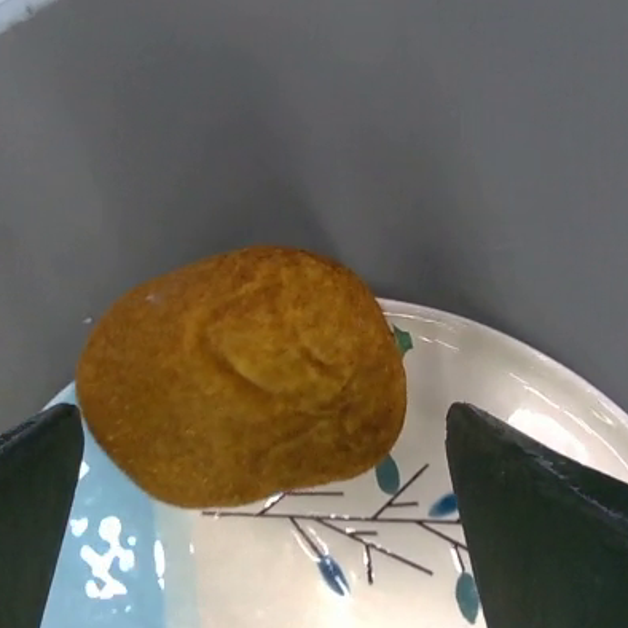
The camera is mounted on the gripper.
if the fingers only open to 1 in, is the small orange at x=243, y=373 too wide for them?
yes
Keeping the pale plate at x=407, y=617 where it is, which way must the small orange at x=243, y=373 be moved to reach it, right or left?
right
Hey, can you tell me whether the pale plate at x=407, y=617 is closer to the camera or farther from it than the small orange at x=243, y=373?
farther
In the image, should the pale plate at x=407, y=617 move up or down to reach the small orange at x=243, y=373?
up
